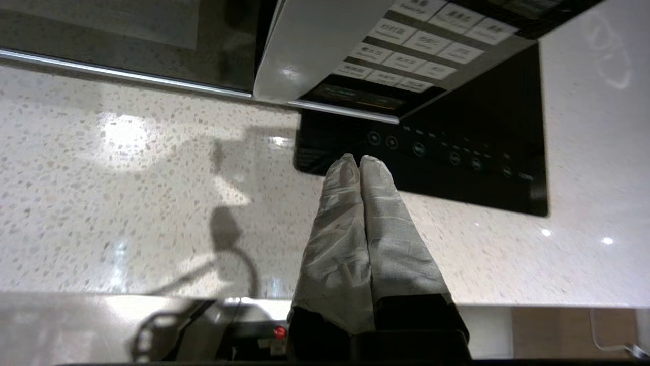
3D distance between point 441,306 and point 126,147 (millimetres) = 227
distance to point 565,125 minus distance to point 527,230 (millimetres) = 82
point 115,156 observed depth (millimetres) = 221
point 441,306 camera depth (millimetres) = 77
measured depth of point 27,188 (millimetres) = 198
spatial distance point 565,125 to point 204,290 (millimetres) = 510
point 126,147 distance from viewpoint (millimetres) = 224
